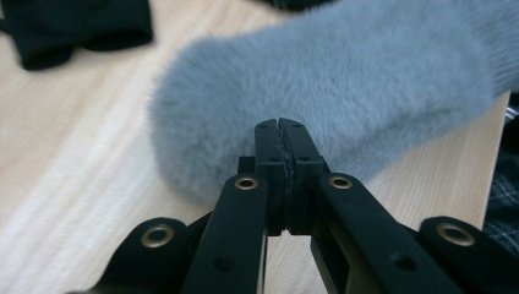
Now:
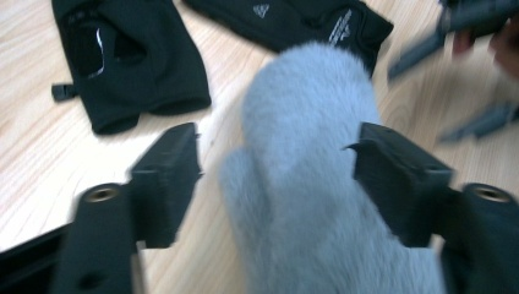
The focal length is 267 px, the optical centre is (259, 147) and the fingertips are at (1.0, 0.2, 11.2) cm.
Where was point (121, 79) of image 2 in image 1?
[49, 6]
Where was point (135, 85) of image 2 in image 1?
[65, 15]
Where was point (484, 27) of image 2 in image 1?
out of view
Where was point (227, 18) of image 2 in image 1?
out of view
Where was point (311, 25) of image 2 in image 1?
out of view
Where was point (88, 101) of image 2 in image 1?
[14, 33]
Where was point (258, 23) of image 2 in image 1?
out of view
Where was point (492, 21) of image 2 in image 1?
out of view
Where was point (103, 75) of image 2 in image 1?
[34, 7]
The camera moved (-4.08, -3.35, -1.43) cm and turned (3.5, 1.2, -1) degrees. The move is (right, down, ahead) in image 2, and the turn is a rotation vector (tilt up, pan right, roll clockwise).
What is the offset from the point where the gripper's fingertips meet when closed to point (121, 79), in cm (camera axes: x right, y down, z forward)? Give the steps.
In image 1: (49, 6)
Lens distortion: small
Without the rotation = (49, 6) rotated by (-3.5, -1.2, 1) degrees = (49, 21)
Disparity in x = 49 - 121 = -72 px
Pixels from centre = 49 - 259 = -210 px
Depth = (focal length × move right - pixels from centre × move ahead) / disparity = (267 × (-4.08) - (-210) × (-1.43)) / (-72) = (-1089.36 - 300.3) / (-72) = -1389.66 / (-72) = 19.3 cm
Right of the camera ≈ -10.1 cm
Down from the camera ≈ -5.0 cm
Offset = (right, down, depth) - fingertips = (-10.1, -5.0, 19.3) - (1.0, 0.2, 11.2) = (-11.1, -5.2, 8.1) cm
If I closed now, would that point be between the fingertips? no
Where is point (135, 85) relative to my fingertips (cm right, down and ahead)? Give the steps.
In image 1: (65, 15)
Lens distortion: small
Without the rotation = (65, 15) rotated by (-3.5, -1.2, 1) degrees = (64, 30)
Disparity in x = 64 - 135 = -71 px
Pixels from centre = 64 - 259 = -195 px
Depth = (focal length × move right - pixels from centre × move ahead) / disparity = (267 × (-4.08) - (-195) × (-1.43)) / (-71) = (-1089.36 - 278.85) / (-71) = -1368.21 / (-71) = 19.3 cm
Right of the camera = (x - centre x) × depth / focal length = (135 - 259) × 19.3 / 267 = -9.0 cm
Down from the camera = (y - centre y) × depth / focal length = (85 - 147) × 19.3 / 267 = -4.5 cm
Offset = (right, down, depth) - fingertips = (-9.0, -4.5, 19.3) - (1.0, 0.2, 11.2) = (-10.0, -4.7, 8.1) cm
If I closed now, would that point be between the fingertips? no
